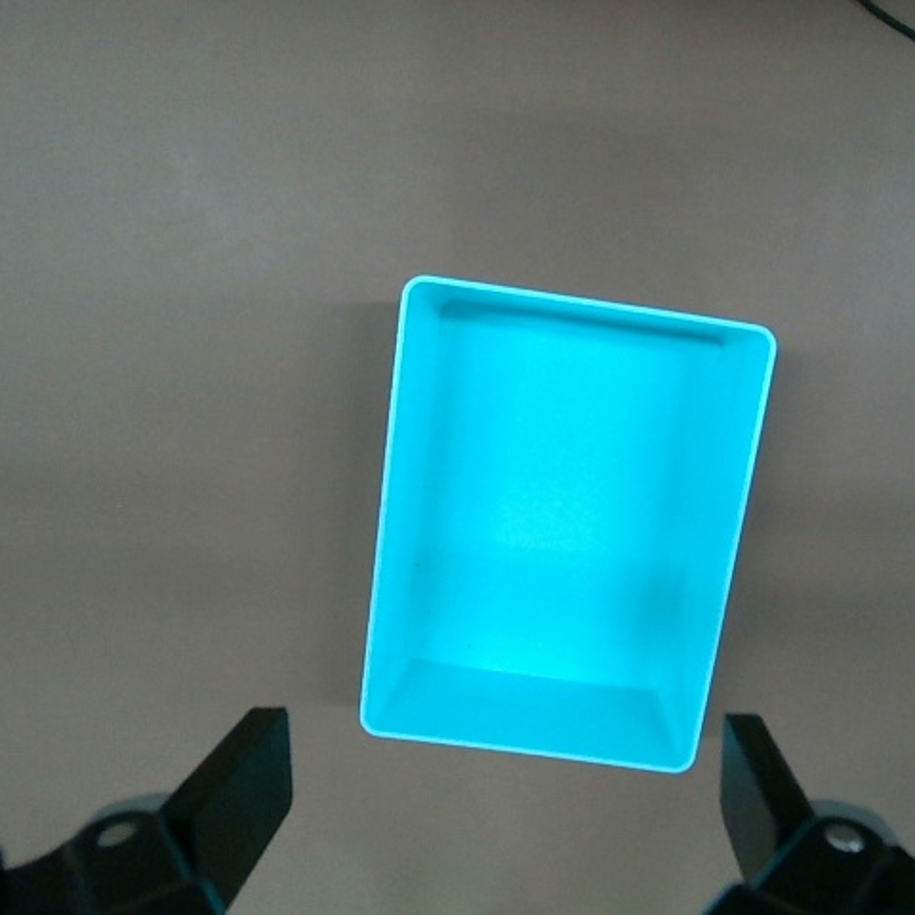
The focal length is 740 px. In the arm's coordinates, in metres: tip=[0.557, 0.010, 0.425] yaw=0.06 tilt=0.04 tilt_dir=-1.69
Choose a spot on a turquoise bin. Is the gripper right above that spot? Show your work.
Turquoise bin: pixel (576, 437)
Where the gripper would land: (546, 452)
Error right in the picture ~ 0.024 m
Error up in the picture ~ 0.012 m
Picture right, in the arm's axes = (cos(yaw), sin(yaw)) = (cos(0.06), sin(0.06)) = (0.998, 0.060)
Picture up, in the arm's axes = (-sin(yaw), cos(yaw)) = (-0.060, 0.998)
Move = error right * picture right + error up * picture up = 0.024 * (0.998, 0.060) + 0.012 * (-0.060, 0.998) = (0.023, 0.013) m
Target = tip + move = (0.557, 0.010) + (0.023, 0.013) = (0.580, 0.023) m
Distance to move = sqrt(0.023**2 + 0.013**2) = 0.026 m
Lined up (within 0.02 m)? 0.026 >= 0.02, so no
